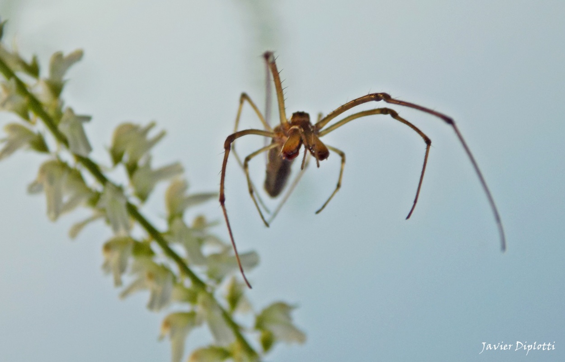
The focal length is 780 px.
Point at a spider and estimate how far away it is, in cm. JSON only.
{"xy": [317, 149], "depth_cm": 7.3}
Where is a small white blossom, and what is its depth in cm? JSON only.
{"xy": [60, 188], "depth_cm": 6.4}
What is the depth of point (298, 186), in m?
0.08
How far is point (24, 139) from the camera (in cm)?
6.3
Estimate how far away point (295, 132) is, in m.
0.07
